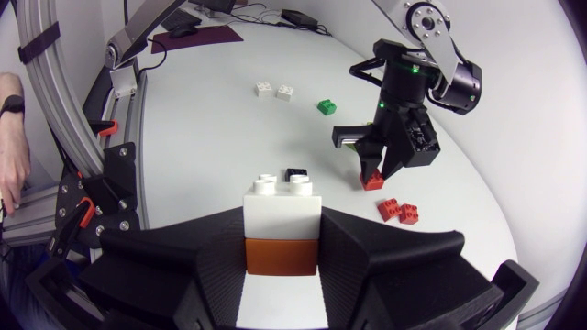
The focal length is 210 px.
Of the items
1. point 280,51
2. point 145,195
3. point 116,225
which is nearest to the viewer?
point 116,225

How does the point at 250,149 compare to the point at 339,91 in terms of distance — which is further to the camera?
the point at 339,91

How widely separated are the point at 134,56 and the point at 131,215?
0.34 m

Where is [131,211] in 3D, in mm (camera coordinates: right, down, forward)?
(-186, 69, 196)

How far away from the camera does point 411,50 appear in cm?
19.7

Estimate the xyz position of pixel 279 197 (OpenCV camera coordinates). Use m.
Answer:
(-0.002, 0.017, 0.080)

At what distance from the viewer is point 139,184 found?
24.3cm

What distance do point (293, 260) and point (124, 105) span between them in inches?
16.42

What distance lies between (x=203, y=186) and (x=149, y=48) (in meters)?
0.64

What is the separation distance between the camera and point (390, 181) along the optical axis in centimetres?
37.5

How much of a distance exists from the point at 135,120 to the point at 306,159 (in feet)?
1.05

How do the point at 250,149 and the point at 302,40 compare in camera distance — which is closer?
the point at 250,149

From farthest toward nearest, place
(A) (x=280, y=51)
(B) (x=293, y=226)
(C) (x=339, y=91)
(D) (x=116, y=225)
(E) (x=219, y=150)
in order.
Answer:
(A) (x=280, y=51)
(C) (x=339, y=91)
(E) (x=219, y=150)
(D) (x=116, y=225)
(B) (x=293, y=226)

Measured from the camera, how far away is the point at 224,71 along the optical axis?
1.692 ft

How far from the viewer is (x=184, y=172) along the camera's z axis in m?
0.30

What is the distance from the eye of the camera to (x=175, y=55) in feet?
1.80

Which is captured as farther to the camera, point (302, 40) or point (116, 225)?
point (302, 40)

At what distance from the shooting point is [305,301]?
8.39 inches

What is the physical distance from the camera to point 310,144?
15.57 inches

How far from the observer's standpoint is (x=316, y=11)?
1027mm

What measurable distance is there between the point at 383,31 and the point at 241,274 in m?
0.97

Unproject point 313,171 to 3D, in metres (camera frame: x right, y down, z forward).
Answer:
(0.047, 0.030, 0.353)

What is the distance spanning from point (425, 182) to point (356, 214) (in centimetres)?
22.1
